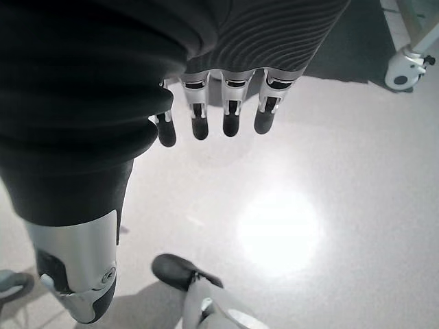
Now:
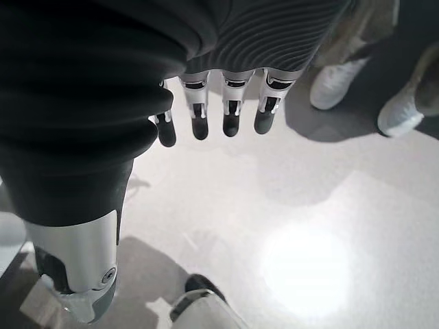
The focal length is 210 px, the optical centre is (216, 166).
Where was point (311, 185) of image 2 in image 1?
[233, 142]
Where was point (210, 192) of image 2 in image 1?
[150, 181]
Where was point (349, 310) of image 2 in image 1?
[295, 226]
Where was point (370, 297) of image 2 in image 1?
[307, 209]
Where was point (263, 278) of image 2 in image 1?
[222, 232]
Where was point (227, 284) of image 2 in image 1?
[193, 252]
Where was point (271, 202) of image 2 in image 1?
[207, 168]
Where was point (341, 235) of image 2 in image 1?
[270, 171]
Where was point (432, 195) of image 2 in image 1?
[323, 116]
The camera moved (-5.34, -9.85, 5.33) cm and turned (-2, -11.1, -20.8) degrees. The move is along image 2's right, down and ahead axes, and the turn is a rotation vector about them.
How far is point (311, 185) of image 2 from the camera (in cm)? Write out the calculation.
Match in image 1: (233, 142)
Lens distortion: small
With the camera's turn undone = (233, 142) rotated by (2, 11.1, 20.8) degrees = (284, 149)
Disparity in y = 149 - 185 = -36 px
Pixels from centre = 149 - 166 = -17 px
Depth = (focal length * move down - pixels from centre * move ahead) / disparity = (210 * (-9.85) - (-17) * 5.33) / (-36) = (-2068.5 - (-90.61)) / (-36) = -1977.89 / (-36) = 54.9 cm
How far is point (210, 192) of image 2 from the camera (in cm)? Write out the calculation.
Match in image 1: (150, 181)
Lens distortion: small
With the camera's turn undone = (150, 181) rotated by (2, 11.1, 20.8) degrees = (192, 157)
Disparity in y = 157 - 192 = -35 px
Pixels from centre = 157 - 166 = -9 px
Depth = (focal length * move down - pixels from centre * move ahead) / disparity = (210 * (-9.85) - (-9) * 5.33) / (-35) = (-2068.5 - (-47.97)) / (-35) = -2020.53 / (-35) = 57.7 cm
